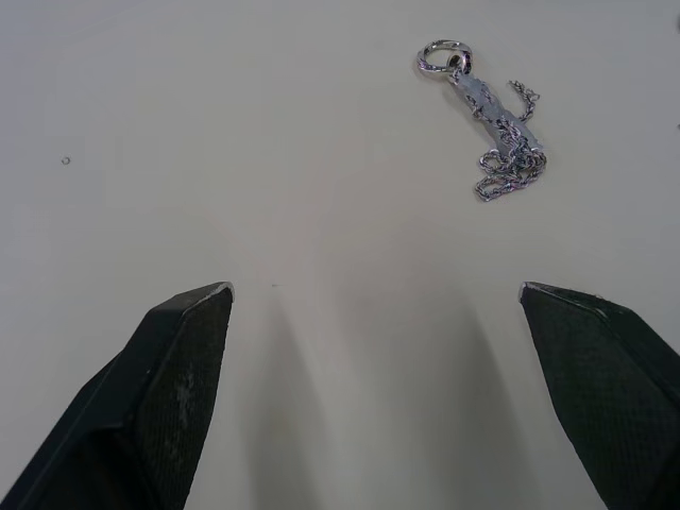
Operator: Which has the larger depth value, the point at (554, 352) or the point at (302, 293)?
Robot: The point at (302, 293).
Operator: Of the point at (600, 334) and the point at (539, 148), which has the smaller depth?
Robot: The point at (600, 334).
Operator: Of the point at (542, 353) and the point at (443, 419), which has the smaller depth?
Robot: The point at (542, 353).
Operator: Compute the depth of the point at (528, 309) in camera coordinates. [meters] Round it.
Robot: About 0.10 meters.
